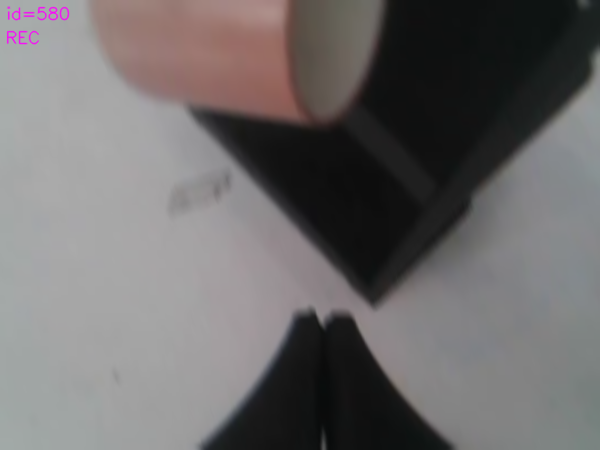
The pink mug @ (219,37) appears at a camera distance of 18.3 centimetres.
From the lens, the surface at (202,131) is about 45.1 centimetres away.
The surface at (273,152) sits 42.7 centimetres from the camera.
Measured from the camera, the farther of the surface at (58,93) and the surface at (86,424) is the surface at (58,93).
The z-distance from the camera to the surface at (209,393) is 36.5 centimetres.
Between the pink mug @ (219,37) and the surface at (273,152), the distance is 24.4 centimetres.
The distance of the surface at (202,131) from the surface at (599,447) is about 36.8 centimetres.
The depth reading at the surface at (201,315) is 38.6 centimetres.
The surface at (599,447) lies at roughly 36.8 centimetres from the camera.
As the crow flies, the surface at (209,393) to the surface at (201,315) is 5.2 centimetres.
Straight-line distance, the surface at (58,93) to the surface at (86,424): 26.0 centimetres.
